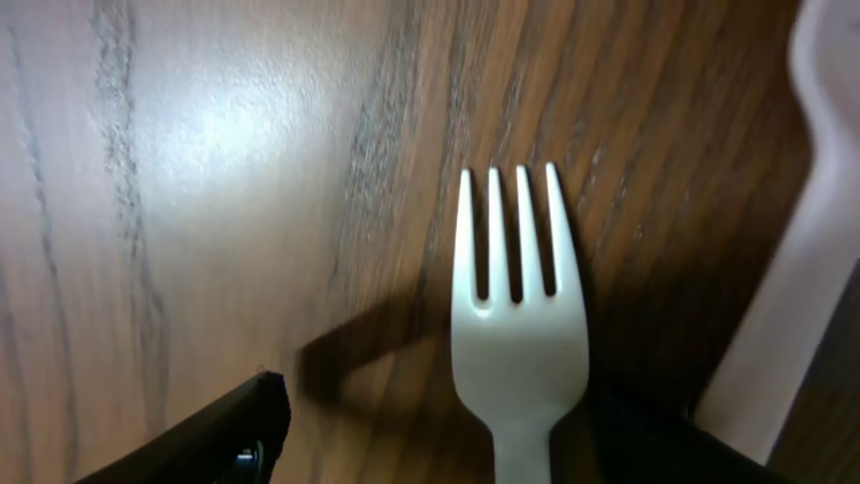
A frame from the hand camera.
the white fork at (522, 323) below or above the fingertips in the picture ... above
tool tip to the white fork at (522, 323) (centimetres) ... 2.7
